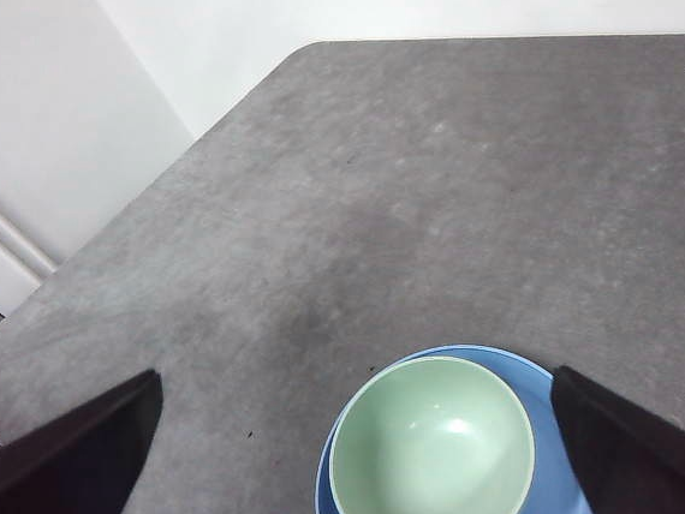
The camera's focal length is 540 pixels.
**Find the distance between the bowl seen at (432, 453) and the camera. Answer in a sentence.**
The camera sees the bowl seen at (432, 453) at a depth of 0.402 meters.

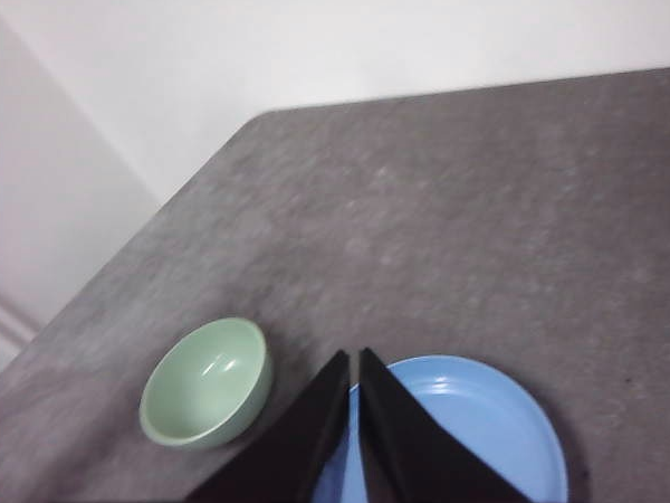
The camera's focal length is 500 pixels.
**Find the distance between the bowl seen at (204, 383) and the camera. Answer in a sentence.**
The camera sees the bowl seen at (204, 383) at a depth of 0.560 meters.

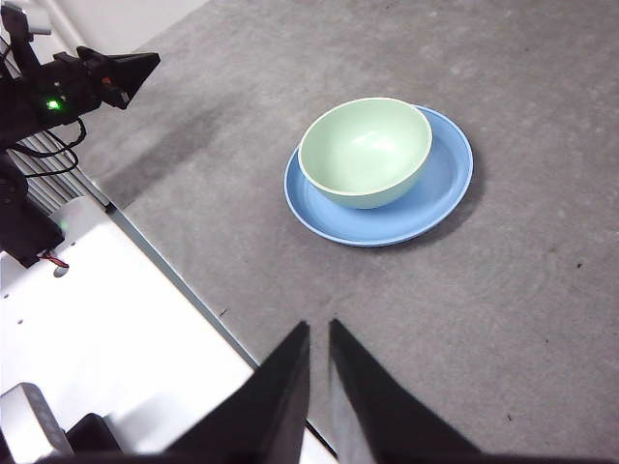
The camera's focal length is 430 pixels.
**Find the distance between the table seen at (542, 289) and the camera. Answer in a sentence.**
The camera sees the table seen at (542, 289) at a depth of 0.376 meters.

